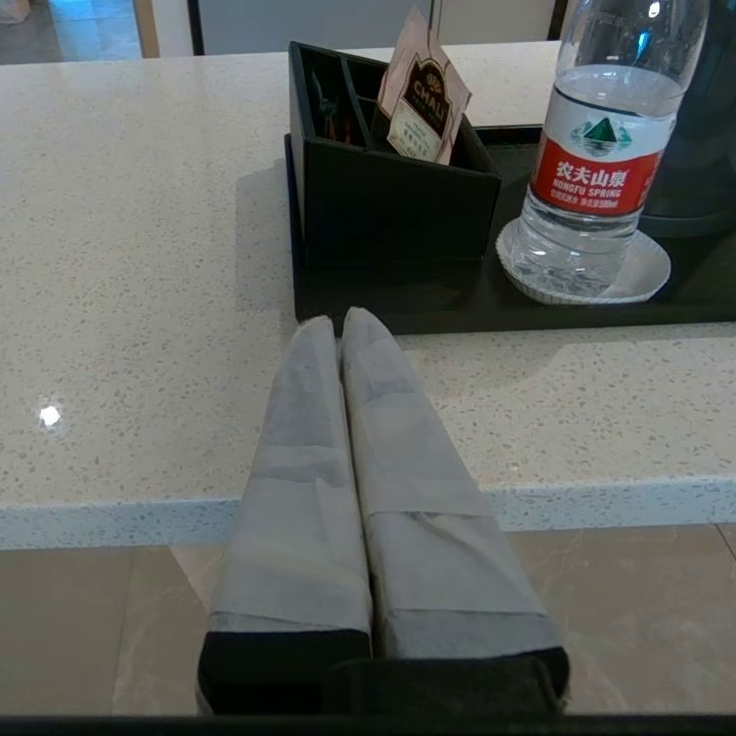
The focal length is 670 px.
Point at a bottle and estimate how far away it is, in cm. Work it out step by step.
Pixel: (632, 42)
Endpoints: (545, 123), (661, 156)
Size in the image = √((661 − 545)² + (156 − 123)²) = 121 px
True size ≈ 5.9 cm
Distance from the camera = focal length × true size ÷ size in the image = 670 × 5.9 ÷ 121 = 32.7 cm
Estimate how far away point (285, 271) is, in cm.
43.7
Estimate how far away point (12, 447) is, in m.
0.336
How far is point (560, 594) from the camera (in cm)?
115.1
